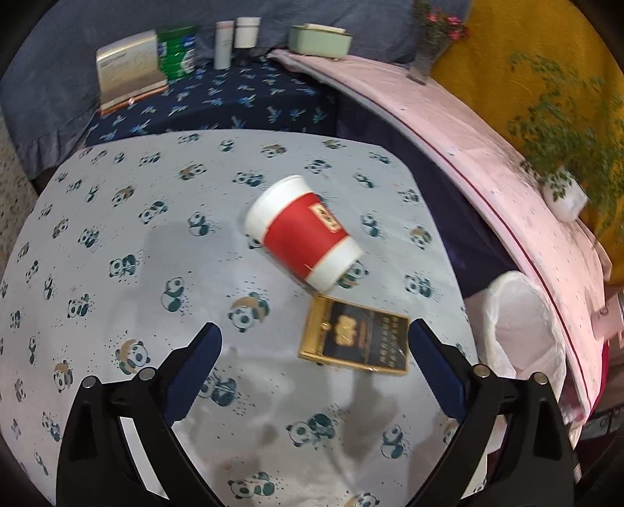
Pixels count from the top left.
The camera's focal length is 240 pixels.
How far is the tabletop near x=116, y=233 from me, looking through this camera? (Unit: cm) 20.1 centimeters
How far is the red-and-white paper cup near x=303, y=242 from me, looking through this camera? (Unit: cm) 18.5 centimeters
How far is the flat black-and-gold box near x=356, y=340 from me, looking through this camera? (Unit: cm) 18.1 centimeters
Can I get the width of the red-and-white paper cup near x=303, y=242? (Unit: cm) 6.0 centimeters
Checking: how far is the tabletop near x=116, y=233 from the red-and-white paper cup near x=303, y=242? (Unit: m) 0.213 meters
